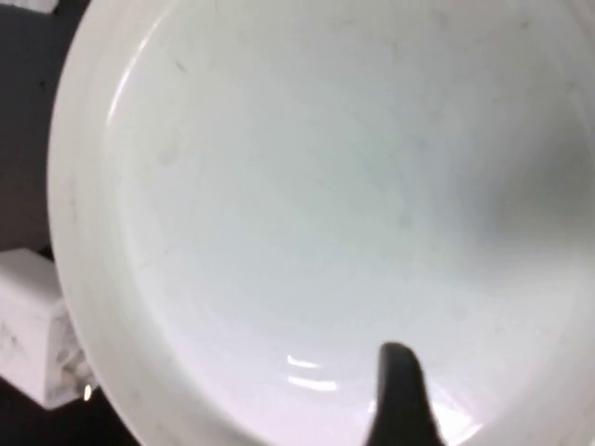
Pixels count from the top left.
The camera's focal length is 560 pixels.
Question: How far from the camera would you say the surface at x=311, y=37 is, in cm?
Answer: 16.8 cm

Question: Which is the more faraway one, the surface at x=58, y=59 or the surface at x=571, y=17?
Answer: the surface at x=58, y=59

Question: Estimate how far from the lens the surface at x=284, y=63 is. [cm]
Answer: 17.4 cm

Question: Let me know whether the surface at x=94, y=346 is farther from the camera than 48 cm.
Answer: no

